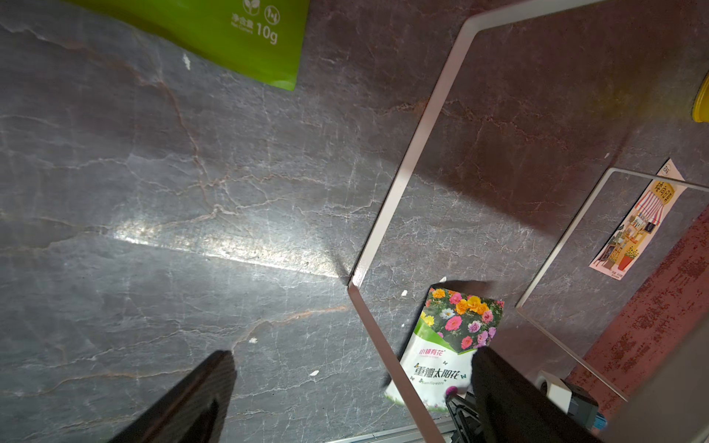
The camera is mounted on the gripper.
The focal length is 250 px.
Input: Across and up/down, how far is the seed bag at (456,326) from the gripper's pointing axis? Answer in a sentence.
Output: Go 118mm to the right and 140mm down.
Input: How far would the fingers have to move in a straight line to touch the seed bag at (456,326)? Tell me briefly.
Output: Around 229mm to the seed bag at (456,326).
